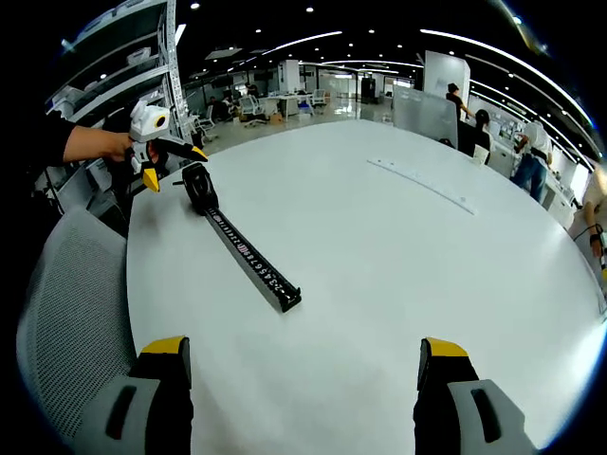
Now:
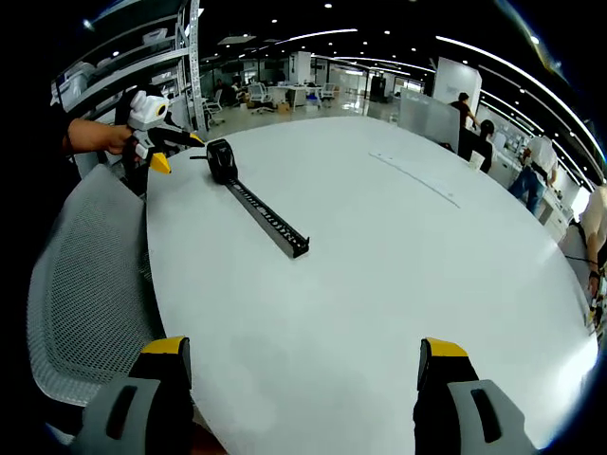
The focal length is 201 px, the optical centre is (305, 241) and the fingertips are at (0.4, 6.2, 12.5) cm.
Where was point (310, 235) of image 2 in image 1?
[302, 279]
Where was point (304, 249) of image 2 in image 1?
[294, 301]
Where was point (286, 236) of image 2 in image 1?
[273, 284]
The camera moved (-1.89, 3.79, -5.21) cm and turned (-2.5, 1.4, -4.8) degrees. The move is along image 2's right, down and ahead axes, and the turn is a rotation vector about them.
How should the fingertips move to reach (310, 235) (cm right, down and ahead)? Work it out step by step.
Match in image 1: (302, 279)
Lens distortion: small
Corrected for the turn = (302, 279) rotated by (2.5, -1.4, 4.8) degrees = (294, 269)
Shift in y = 269 − 235 = 34 px
Pixels from centre = 269 − 241 = 28 px
Depth = (focal length × move down − pixels from centre × move ahead) / shift = (201 × 3.79 − 28 × (-5.21)) / 34 = (761.79 − (-145.88)) / 34 = 907.67 / 34 = 26.7 cm
Right of the camera = (x − centre x) × depth / focal length = (310 − 305) × 26.7 / 201 = 0.7 cm
Down from the camera = (y − centre y) × depth / focal length = (235 − 241) × 26.7 / 201 = -0.8 cm
From the fingertips = (right, down, depth) − fingertips = (0.7, -0.8, 26.7) − (0.4, 6.2, 12.5) = (0.3, -7.0, 14.2) cm
Is that point where the fingertips would close? no
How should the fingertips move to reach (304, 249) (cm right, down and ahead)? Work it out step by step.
Match in image 1: (294, 301)
Lens distortion: small
Corrected for the turn = (294, 301) rotated by (2.5, -1.4, 4.8) degrees = (285, 290)
Shift in y = 290 − 249 = 41 px
Pixels from centre = 290 − 241 = 49 px
Depth = (focal length × move down − pixels from centre × move ahead) / shift = (201 × 3.79 − 49 × (-5.21)) / 41 = (761.79 − (-255.29)) / 41 = 1017.08 / 41 = 24.8 cm
Right of the camera = (x − centre x) × depth / focal length = (304 − 305) × 24.8 / 201 = -0.1 cm
Down from the camera = (y − centre y) × depth / focal length = (249 − 241) × 24.8 / 201 = 1.0 cm
From the fingertips = (right, down, depth) − fingertips = (-0.1, 1.0, 24.8) − (0.4, 6.2, 12.5) = (-0.5, -5.2, 12.3) cm
Is that point where the fingertips would close? no
